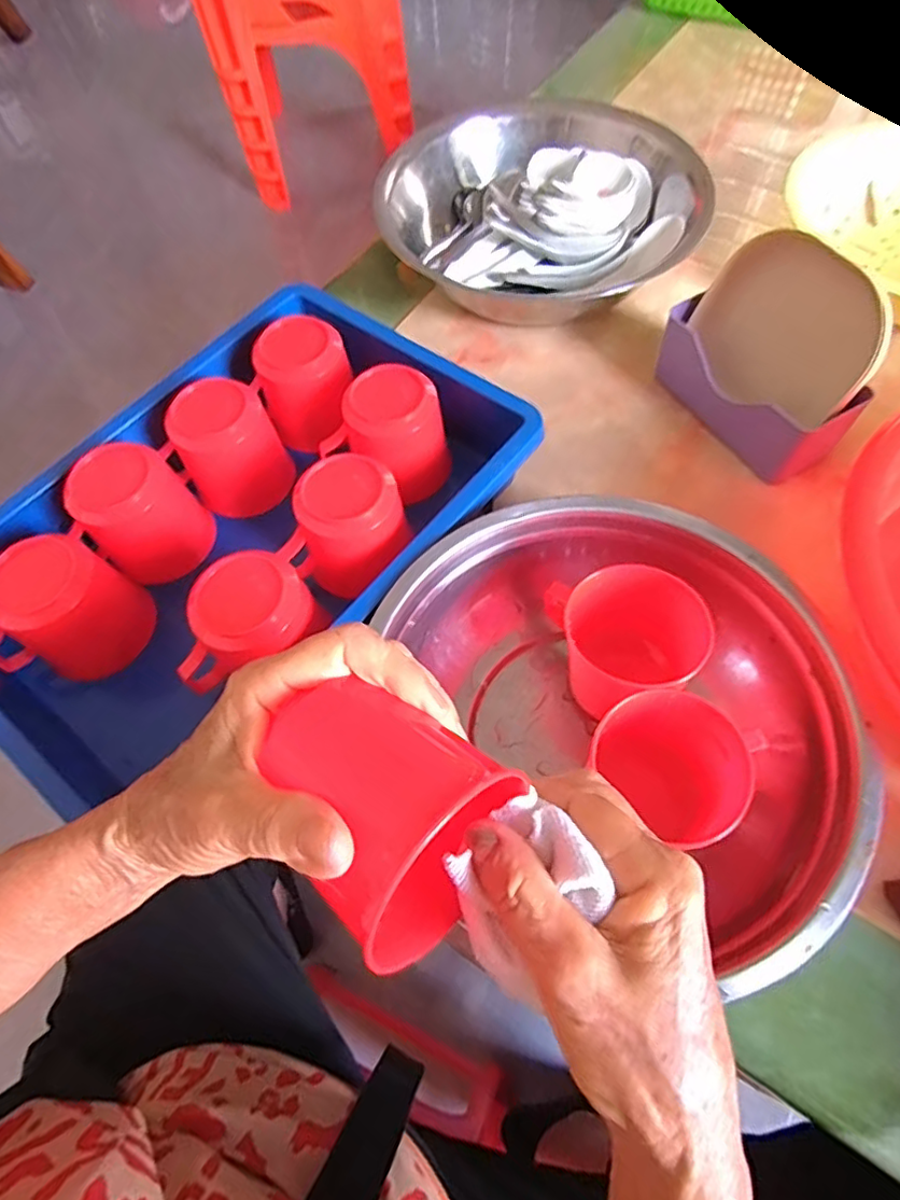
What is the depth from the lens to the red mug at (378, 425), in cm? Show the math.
Edge pixels: (342, 398), (451, 463)
Actual size across the line of sight ≈ 9.0 cm
Size in the image = √((451 − 342)² + (463 − 398)²) = 127 px
Focal length ≈ 620 px
Distance = focal length × actual size / size in the image = 620 × 9.0 / 127 = 43.9 cm
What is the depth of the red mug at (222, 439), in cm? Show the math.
Edge pixels: (194, 381), (263, 514)
Actual size across the line of sight ≈ 10.7 cm
Size in the image = √((263 − 194)² + (514 − 381)²) = 150 px
Distance = focal length × actual size / size in the image = 620 × 10.7 / 150 = 44.2 cm
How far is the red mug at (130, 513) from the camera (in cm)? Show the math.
Edge pixels: (89, 451), (189, 574)
Actual size across the line of sight ≈ 10.7 cm
Size in the image = √((189 − 89)² + (574 − 451)²) = 159 px
Distance = focal length × actual size / size in the image = 620 × 10.7 / 159 = 41.7 cm
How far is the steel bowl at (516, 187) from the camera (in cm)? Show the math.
Edge pixels: (374, 212), (713, 212)
Actual size across the line of sight ≈ 29.8 cm
Size in the image = 713 − 374 = 339 px
Distance = focal length × actual size / size in the image = 620 × 29.8 / 339 = 54.5 cm
